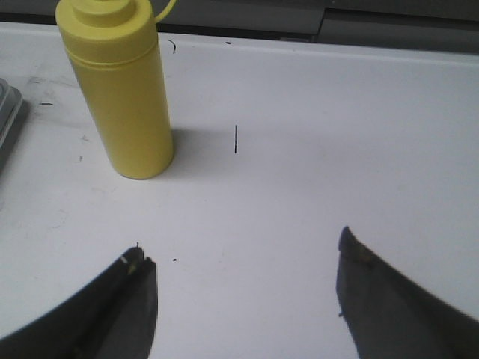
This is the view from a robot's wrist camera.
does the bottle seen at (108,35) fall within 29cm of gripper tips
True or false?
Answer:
True.
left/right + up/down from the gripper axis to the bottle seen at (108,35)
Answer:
8.2cm left; 6.9cm up.
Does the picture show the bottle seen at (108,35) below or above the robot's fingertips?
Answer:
Above.
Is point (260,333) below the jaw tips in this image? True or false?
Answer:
True.
